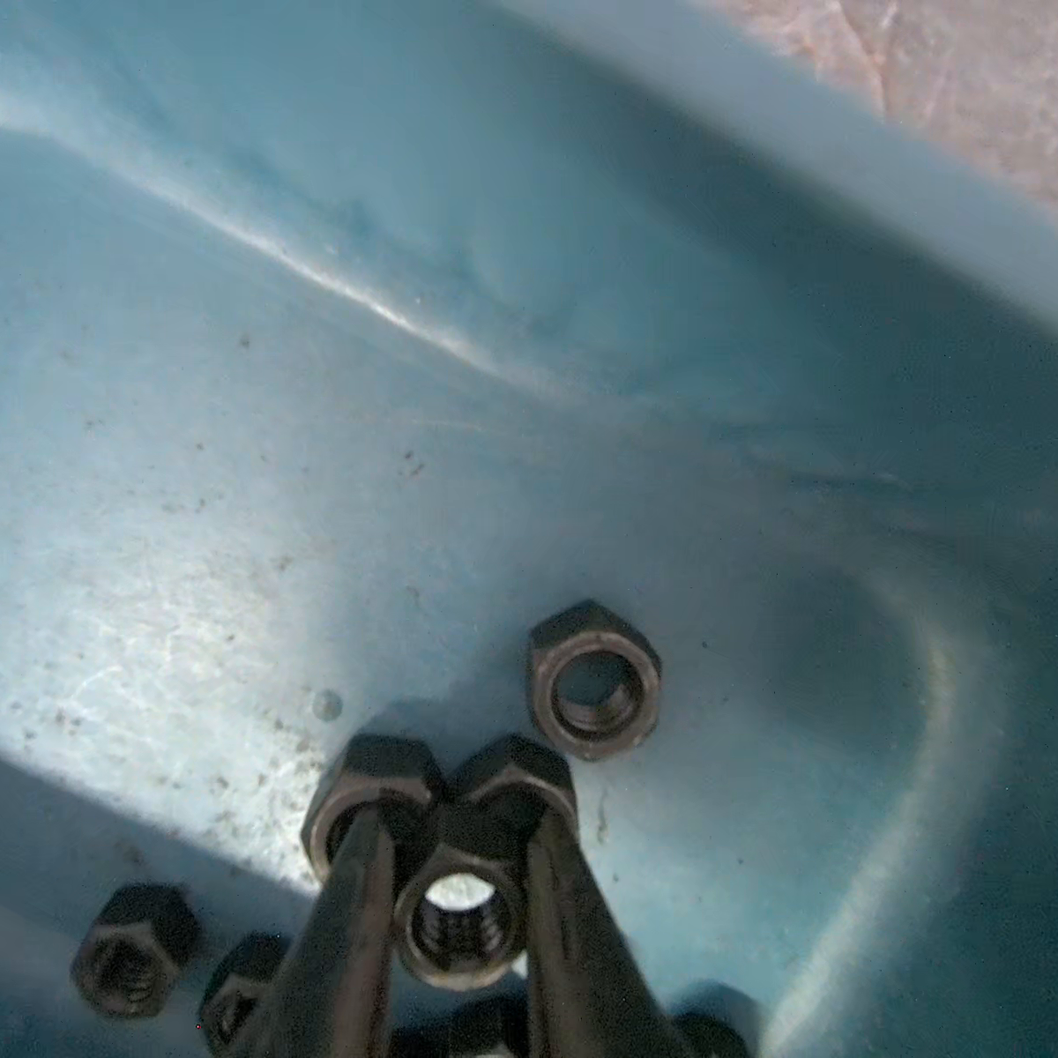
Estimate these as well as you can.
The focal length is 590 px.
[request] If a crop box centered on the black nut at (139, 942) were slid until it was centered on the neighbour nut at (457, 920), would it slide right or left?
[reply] Right
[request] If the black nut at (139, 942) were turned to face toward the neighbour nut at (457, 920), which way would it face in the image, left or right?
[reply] Right
